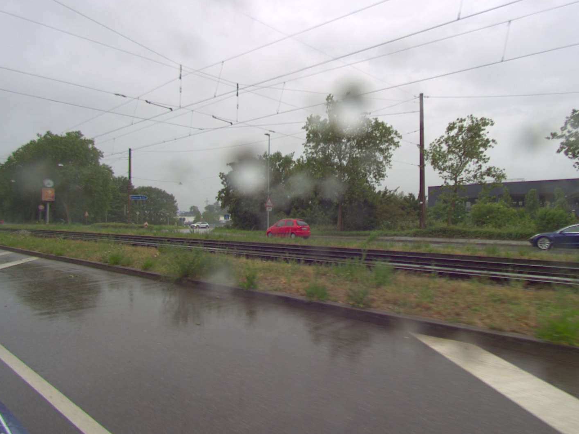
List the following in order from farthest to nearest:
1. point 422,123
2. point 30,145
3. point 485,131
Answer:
point 30,145
point 422,123
point 485,131

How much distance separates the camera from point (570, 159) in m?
23.8

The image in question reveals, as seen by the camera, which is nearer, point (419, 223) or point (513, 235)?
point (513, 235)

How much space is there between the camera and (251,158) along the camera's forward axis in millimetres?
61961

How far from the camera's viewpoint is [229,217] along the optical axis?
70.6 meters

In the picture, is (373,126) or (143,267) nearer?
(143,267)

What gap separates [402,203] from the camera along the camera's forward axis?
4508 centimetres

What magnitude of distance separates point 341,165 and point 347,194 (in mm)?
2898

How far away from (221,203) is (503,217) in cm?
4615

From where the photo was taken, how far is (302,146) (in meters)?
39.8

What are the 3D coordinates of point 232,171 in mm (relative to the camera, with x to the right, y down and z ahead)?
(-9213, -7288, 67228)

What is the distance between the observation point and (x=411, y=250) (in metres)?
14.9

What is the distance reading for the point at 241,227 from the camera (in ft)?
204

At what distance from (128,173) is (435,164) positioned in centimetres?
4867

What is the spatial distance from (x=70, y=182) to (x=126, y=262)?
7892 cm

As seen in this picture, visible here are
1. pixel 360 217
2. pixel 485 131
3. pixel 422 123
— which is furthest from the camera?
pixel 360 217

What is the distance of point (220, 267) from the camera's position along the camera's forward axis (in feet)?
28.6

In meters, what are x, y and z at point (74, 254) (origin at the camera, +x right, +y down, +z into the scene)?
(-7.31, 1.25, 14.56)

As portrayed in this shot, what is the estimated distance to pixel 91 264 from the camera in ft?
40.4

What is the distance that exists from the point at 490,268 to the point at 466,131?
65.8 feet

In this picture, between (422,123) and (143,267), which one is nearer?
(143,267)

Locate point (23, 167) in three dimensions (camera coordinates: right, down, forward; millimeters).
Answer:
(-51875, -9457, 83481)

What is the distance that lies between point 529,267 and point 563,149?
1653 cm
